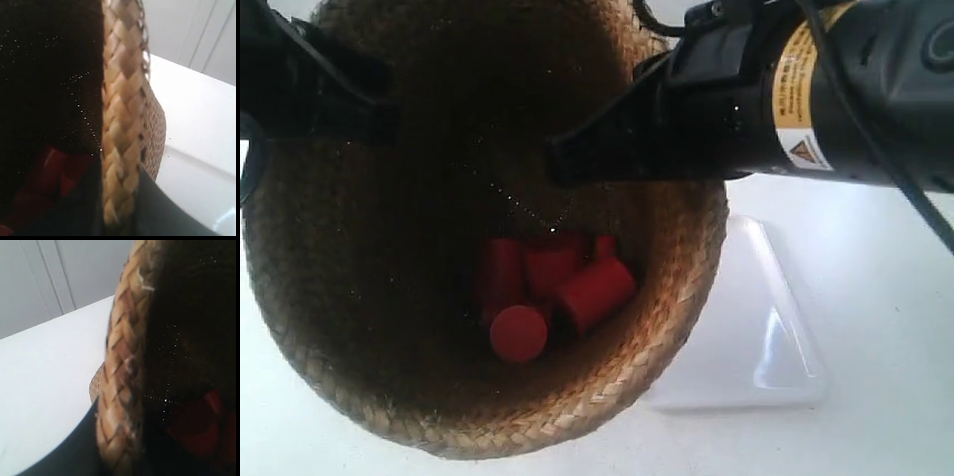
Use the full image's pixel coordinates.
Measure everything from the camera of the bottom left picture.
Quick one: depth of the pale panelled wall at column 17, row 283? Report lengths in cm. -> About 60.0 centimetres from the camera.
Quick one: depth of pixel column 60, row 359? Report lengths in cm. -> About 58.8 centimetres from the camera.
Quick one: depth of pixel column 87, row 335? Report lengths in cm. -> About 63.9 centimetres from the camera.
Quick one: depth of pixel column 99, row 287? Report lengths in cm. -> About 72.2 centimetres from the camera.
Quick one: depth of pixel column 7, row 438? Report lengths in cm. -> About 46.3 centimetres from the camera.
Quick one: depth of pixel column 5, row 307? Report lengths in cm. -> About 62.4 centimetres from the camera.
